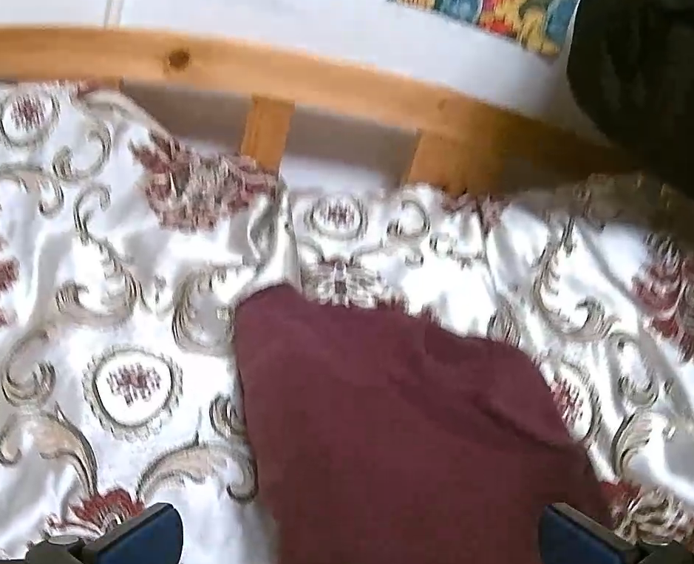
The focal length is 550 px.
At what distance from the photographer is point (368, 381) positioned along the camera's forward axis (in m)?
0.342

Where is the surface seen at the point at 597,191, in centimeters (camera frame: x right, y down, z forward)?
(27.5, -10.9, 56.7)

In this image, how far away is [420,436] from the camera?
0.303 metres

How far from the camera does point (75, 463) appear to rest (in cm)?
26.8

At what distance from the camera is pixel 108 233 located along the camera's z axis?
0.461 m

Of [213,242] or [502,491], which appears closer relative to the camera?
[502,491]

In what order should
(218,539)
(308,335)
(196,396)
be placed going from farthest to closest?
(308,335), (196,396), (218,539)

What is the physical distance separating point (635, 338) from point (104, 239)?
1.568 feet

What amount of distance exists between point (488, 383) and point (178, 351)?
0.212 m

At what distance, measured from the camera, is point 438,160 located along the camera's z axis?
0.627 m

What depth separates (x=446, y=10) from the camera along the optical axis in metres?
0.613

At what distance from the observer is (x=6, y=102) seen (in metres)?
0.434

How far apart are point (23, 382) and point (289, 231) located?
0.839 ft

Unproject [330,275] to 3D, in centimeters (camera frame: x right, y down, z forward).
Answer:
(-1.4, -0.6, 45.3)

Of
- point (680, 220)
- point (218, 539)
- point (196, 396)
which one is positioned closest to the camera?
point (218, 539)

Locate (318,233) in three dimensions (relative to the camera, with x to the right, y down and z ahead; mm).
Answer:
(-27, -46, 521)

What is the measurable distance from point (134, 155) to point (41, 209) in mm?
114

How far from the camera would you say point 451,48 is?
24.94 inches

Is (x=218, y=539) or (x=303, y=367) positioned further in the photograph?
(x=303, y=367)

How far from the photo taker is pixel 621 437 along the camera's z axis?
38.2 cm

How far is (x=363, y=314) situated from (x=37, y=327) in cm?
23.7

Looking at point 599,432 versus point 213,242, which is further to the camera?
point 213,242

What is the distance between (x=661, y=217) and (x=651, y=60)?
20.7 cm
